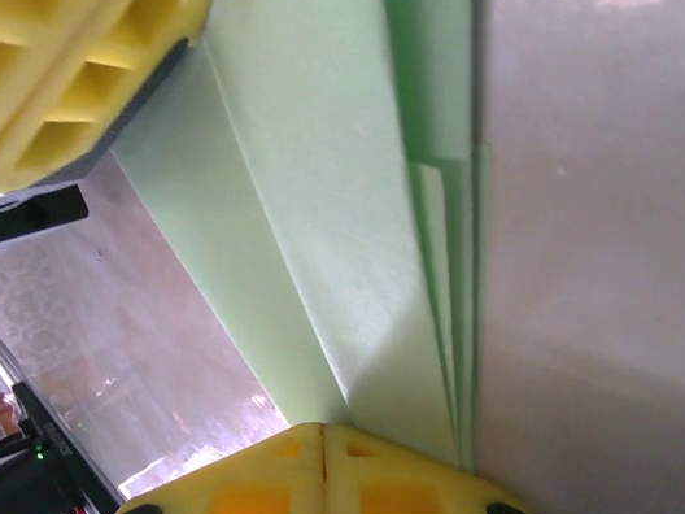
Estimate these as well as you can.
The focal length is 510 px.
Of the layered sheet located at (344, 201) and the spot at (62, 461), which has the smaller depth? layered sheet located at (344, 201)
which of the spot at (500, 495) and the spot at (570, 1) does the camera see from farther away spot at (500, 495)
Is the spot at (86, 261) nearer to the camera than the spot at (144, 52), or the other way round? spot at (144, 52)
